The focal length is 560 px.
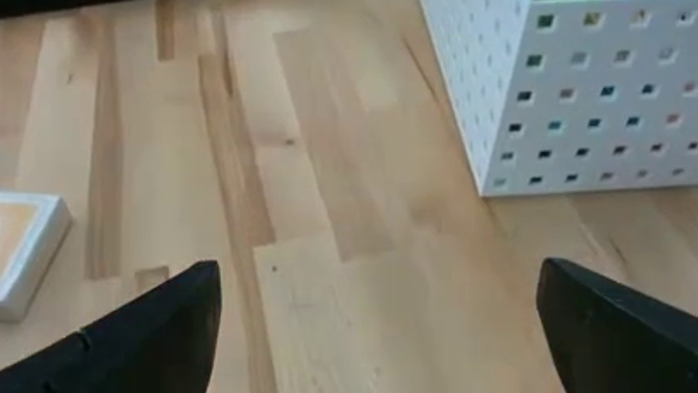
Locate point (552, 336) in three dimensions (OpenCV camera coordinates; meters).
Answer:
(0.037, 0.025, 0.102)

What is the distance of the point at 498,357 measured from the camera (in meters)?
0.257

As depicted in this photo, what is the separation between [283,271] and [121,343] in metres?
0.218

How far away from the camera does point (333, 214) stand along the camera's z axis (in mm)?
311

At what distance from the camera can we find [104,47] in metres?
0.416

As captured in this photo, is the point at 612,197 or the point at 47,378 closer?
the point at 47,378

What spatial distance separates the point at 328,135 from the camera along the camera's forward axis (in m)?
0.353

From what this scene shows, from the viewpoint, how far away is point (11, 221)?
282mm

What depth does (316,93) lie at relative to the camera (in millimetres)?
380

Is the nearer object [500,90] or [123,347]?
[123,347]

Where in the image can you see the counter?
(292,214)

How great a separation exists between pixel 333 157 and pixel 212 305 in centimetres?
24.4

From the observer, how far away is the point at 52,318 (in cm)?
26.8

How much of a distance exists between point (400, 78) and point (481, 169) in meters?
0.113

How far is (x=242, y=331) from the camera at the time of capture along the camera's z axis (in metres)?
0.264

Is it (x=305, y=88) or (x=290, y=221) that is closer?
(x=290, y=221)

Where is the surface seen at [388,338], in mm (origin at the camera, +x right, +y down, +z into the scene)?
(18, 66, 263)

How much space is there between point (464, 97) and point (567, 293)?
254 mm
